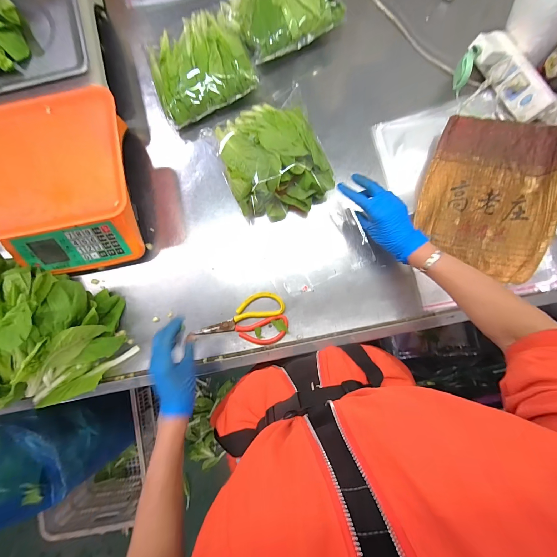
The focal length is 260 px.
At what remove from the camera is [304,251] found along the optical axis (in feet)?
1.792

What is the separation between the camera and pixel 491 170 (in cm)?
49.4

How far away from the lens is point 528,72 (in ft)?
1.600

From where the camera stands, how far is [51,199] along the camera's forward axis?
1.449 ft

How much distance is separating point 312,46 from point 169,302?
0.639m

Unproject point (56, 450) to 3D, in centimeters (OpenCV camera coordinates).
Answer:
(-67.0, 51.9, 79.0)

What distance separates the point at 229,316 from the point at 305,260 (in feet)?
0.629

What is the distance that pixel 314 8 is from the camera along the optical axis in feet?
1.631

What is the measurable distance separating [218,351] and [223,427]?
0.468 feet

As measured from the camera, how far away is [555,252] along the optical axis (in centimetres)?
48.4

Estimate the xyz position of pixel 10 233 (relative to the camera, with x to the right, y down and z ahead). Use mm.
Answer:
(-447, -75, 437)

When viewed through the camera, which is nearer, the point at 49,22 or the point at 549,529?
the point at 549,529

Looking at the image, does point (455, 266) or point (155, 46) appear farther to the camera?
point (155, 46)

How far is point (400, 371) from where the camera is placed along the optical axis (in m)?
0.411

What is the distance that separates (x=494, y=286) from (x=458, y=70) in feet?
1.430

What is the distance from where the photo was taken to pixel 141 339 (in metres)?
0.528

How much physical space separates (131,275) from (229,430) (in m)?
0.357

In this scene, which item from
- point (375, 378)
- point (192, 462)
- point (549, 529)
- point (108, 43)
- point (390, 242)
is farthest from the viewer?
point (192, 462)

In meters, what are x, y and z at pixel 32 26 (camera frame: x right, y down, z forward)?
(-0.460, -0.471, 0.490)

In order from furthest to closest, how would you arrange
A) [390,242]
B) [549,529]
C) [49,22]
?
1. [49,22]
2. [390,242]
3. [549,529]

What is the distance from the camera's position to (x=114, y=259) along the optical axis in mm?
519

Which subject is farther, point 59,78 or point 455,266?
point 59,78

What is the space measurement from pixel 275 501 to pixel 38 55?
2.561ft
